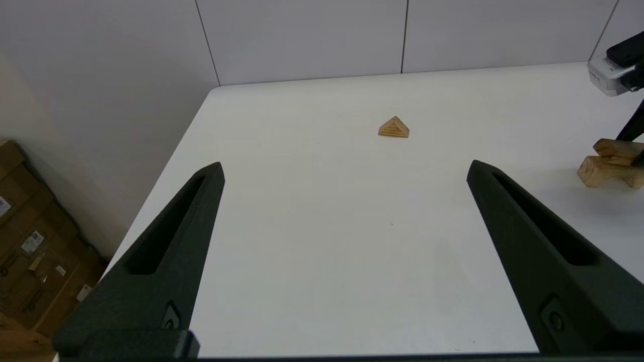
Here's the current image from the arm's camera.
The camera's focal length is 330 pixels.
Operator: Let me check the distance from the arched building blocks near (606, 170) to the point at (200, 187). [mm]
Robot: 470 mm
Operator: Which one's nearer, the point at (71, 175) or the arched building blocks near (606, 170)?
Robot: the arched building blocks near (606, 170)
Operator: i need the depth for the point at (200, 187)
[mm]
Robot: 99 mm
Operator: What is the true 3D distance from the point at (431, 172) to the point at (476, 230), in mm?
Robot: 109 mm
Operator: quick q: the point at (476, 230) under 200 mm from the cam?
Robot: no
